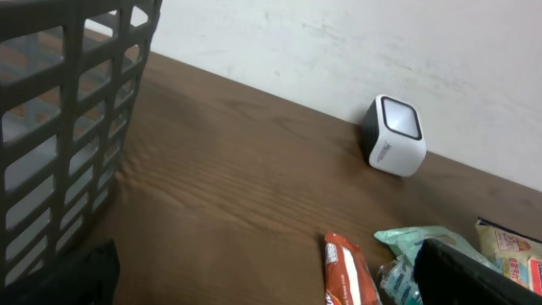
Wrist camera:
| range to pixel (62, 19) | 9.8 cm |
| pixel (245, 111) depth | 51.0 cm |
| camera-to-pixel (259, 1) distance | 51.7 cm |
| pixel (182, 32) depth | 55.1 cm |
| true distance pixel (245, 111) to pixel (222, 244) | 26.6 cm |
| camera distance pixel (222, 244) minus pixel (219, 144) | -12.2 cm |
